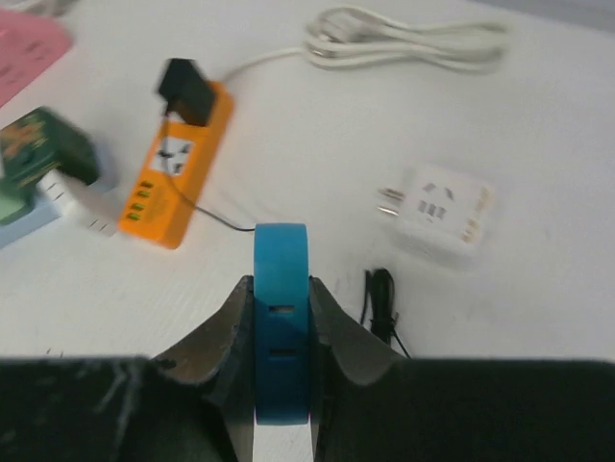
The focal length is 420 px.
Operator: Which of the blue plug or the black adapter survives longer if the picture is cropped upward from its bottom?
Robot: the black adapter
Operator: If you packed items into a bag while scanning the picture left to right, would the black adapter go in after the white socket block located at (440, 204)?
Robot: no
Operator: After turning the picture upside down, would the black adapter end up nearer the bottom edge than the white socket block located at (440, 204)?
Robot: yes
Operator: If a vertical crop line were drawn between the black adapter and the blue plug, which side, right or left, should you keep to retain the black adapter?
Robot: left
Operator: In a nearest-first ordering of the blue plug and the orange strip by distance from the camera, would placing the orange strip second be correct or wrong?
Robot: correct
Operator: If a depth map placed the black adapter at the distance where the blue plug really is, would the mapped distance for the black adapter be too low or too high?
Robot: too low
